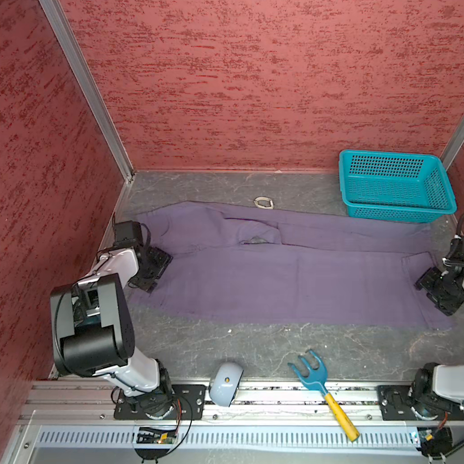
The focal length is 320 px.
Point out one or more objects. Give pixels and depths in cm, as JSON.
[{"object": "teal plastic basket", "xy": [404, 186], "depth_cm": 120.2}, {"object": "blue toy rake yellow handle", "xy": [317, 378], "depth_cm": 77.2}, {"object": "grey computer mouse", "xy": [225, 380], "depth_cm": 69.8}, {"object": "beige rubber band", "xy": [264, 204], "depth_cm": 114.7}]
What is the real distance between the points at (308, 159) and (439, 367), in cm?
78.9
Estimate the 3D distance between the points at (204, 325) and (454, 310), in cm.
63.5
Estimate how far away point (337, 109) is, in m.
1.05
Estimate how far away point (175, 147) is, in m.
1.19
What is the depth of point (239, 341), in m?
0.85
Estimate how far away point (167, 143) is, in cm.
117.2
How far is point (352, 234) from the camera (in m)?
1.06
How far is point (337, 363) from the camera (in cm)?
81.8
